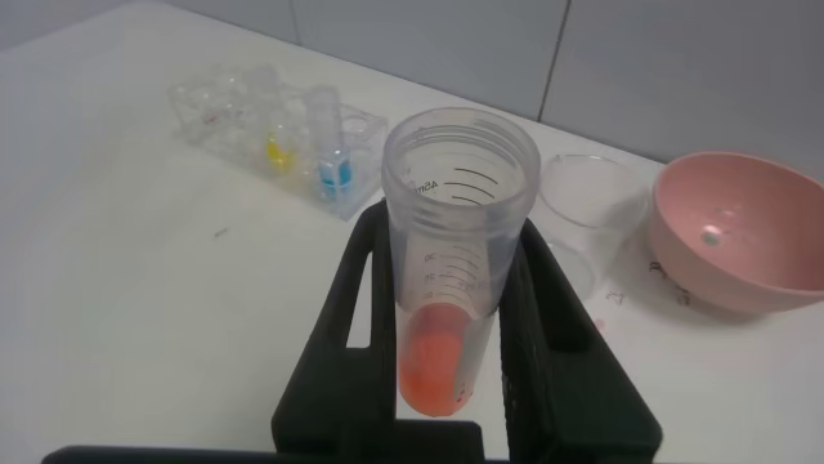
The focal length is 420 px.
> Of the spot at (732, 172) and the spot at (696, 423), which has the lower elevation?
It's the spot at (696, 423).
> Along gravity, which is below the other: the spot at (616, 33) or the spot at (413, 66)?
The spot at (413, 66) is lower.
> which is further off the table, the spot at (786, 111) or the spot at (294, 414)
The spot at (294, 414) is higher.
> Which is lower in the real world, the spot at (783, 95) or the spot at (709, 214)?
It's the spot at (709, 214).
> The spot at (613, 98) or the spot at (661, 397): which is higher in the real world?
It's the spot at (613, 98).
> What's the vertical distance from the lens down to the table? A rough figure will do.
It's 31 cm up.
